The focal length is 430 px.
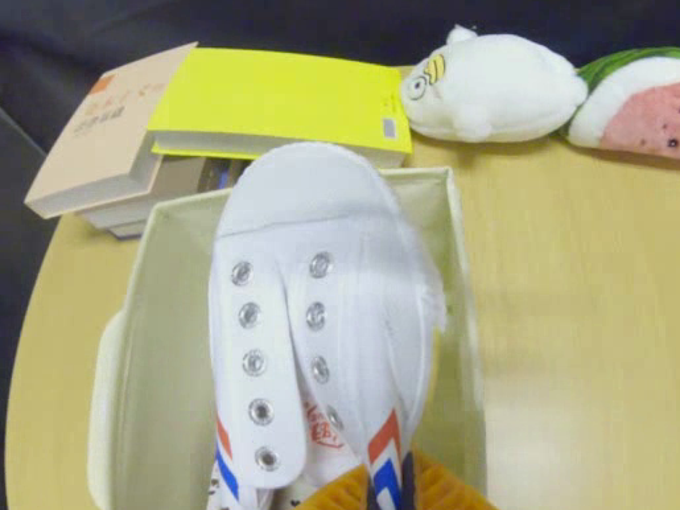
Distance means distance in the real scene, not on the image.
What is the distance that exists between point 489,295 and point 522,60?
24.4 cm

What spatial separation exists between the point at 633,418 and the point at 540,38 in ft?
1.766

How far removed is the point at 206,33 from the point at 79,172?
311 mm

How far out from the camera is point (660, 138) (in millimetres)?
291

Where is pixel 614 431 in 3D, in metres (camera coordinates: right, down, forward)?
(0.185, 0.135, 0.220)

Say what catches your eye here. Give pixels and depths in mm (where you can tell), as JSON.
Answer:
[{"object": "tan book", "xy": [106, 139], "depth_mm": 372}, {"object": "white shoe", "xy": [308, 337]}, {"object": "counter", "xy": [671, 337], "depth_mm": 248}]

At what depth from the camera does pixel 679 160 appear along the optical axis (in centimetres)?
35.0

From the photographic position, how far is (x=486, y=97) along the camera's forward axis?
0.331 metres

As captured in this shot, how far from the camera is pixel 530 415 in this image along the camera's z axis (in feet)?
0.804

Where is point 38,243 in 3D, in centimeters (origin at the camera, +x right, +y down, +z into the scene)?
(-45.6, -3.3, 51.9)

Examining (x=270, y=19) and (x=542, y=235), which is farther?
(x=270, y=19)

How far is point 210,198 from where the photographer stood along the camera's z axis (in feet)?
0.767

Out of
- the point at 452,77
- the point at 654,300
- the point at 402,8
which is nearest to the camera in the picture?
the point at 654,300

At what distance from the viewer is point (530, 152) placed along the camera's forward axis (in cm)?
39.3

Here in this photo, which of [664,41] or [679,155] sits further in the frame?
[664,41]

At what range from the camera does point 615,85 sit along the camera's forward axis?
280 millimetres

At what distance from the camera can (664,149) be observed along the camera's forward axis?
0.985ft

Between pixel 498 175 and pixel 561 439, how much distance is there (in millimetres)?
276
